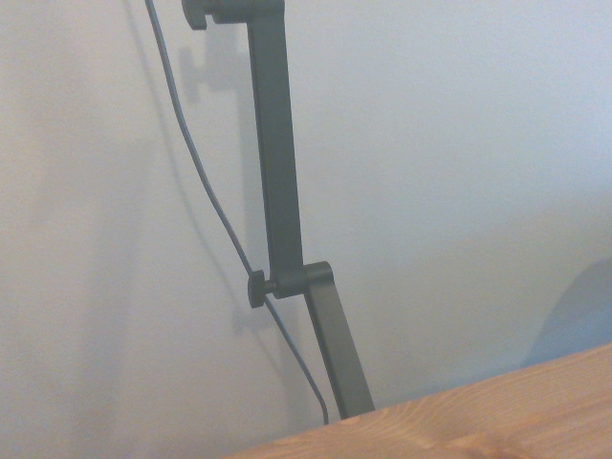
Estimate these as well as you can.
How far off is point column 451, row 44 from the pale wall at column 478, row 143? 0.127 m
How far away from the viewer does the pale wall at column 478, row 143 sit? 0.693 m
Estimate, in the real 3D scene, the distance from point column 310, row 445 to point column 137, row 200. 0.304 m
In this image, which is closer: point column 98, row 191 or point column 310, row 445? point column 310, row 445
